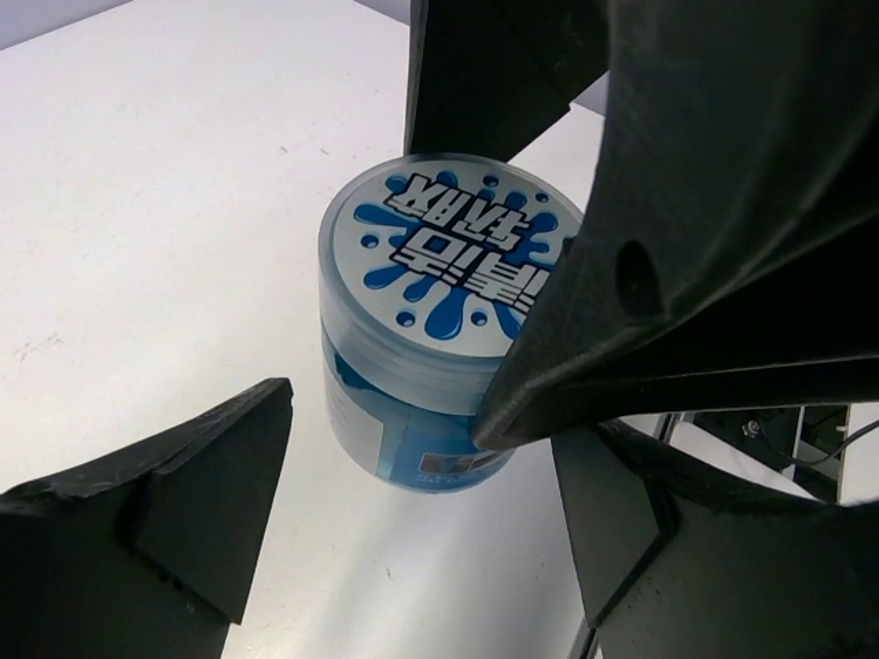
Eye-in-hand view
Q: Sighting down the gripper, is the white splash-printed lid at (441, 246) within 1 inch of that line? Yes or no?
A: no
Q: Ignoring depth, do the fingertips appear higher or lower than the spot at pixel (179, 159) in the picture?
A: lower
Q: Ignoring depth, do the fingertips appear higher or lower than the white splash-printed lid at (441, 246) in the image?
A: lower
